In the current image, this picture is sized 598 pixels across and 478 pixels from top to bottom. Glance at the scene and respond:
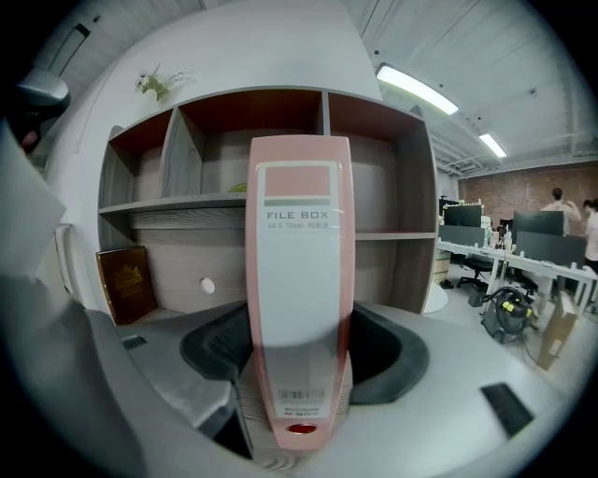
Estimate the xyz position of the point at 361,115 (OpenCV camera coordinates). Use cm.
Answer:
(13.0, -26.9, 24.9)

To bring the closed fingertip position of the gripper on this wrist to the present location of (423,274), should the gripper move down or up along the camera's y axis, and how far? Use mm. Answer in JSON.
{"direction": "down", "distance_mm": 42}

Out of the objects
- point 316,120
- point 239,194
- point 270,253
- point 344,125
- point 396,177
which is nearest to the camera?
point 270,253

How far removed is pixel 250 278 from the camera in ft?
0.225

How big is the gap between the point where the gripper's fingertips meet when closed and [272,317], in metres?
0.041

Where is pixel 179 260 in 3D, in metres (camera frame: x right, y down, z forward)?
(-0.356, 0.075, 0.323)

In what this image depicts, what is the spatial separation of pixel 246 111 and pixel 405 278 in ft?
1.875

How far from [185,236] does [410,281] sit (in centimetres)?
61.6

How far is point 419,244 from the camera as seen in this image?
11.26 inches

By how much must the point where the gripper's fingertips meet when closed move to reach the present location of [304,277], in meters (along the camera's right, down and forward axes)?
(0.007, -0.031, -0.038)

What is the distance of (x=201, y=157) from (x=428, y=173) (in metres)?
0.557

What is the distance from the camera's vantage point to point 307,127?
0.312 meters

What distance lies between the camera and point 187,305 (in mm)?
337

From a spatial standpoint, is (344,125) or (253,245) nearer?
(253,245)

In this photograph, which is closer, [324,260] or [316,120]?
[324,260]

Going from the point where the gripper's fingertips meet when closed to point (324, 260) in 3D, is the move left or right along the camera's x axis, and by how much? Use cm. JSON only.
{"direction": "right", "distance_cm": 1.7}

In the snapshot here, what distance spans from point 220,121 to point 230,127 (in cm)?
3.2

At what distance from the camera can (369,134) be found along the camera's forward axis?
12.63 inches

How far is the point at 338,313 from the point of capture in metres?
0.068

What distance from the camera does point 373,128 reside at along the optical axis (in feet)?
0.952

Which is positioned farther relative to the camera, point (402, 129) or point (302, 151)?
point (402, 129)

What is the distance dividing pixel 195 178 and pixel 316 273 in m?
0.383

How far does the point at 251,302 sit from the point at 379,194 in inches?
15.79

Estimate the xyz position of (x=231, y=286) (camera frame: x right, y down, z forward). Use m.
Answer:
(-0.198, 0.143, 0.345)

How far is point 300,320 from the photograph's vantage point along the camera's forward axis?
0.067m

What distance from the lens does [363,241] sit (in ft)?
1.195

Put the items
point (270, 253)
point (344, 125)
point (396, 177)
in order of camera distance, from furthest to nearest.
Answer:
point (396, 177) > point (344, 125) > point (270, 253)
